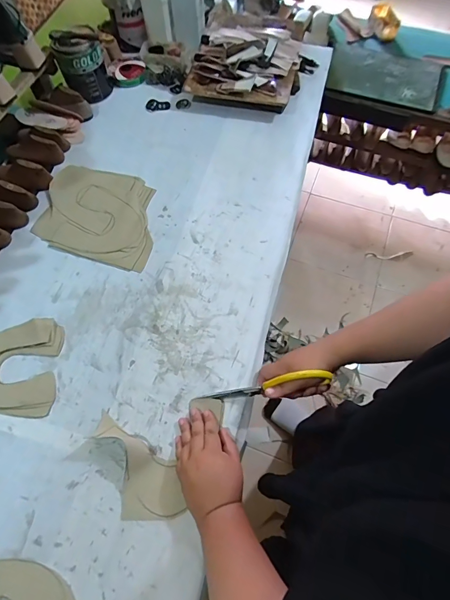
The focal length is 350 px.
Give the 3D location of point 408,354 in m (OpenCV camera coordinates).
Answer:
(0.264, 0.079, 0.500)

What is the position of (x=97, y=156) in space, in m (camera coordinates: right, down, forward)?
(-0.304, -0.344, 0.832)

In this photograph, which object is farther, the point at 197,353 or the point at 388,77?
the point at 388,77

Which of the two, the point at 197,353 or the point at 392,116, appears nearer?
the point at 197,353

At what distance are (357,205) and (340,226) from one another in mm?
172

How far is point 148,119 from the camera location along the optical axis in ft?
2.917

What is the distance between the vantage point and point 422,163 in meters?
1.320

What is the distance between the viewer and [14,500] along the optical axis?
521 millimetres

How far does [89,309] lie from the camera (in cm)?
65.4

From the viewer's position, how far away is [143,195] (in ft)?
2.527

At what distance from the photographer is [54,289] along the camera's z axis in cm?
67.8

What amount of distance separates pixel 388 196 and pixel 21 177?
1.627m

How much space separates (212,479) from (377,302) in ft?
4.137

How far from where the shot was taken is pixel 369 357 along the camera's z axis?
0.515m

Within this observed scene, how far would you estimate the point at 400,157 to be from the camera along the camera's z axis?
1335 millimetres

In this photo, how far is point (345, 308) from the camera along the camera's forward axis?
1505 mm

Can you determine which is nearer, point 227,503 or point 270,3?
point 227,503

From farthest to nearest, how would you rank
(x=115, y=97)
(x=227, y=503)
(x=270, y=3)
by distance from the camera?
(x=270, y=3), (x=115, y=97), (x=227, y=503)

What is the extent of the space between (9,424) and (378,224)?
1680 mm

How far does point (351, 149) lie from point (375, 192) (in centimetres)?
46.5

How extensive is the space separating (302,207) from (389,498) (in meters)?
1.626

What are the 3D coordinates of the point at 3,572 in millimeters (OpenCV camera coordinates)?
(-307, 378, 482)

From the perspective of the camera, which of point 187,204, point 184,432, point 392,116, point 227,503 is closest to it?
point 227,503
